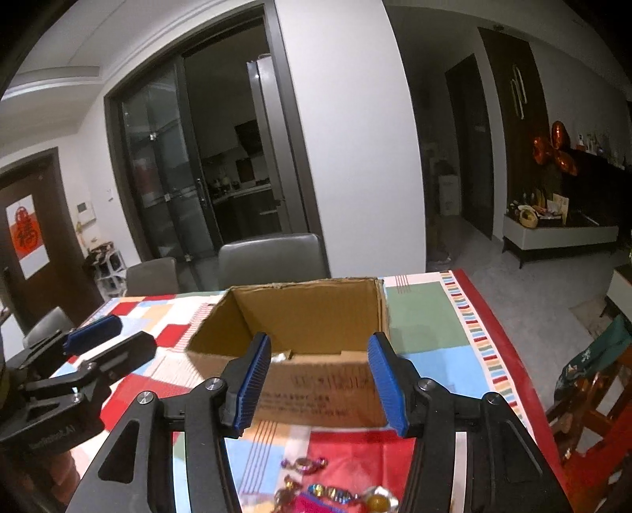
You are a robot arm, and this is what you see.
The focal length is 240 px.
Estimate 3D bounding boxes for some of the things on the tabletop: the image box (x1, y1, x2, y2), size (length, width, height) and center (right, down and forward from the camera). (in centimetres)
- wrapped candy: [281, 457, 328, 475], [5.6, 2.1, 1.7], [-1.5, 25.4, 21.3] cm

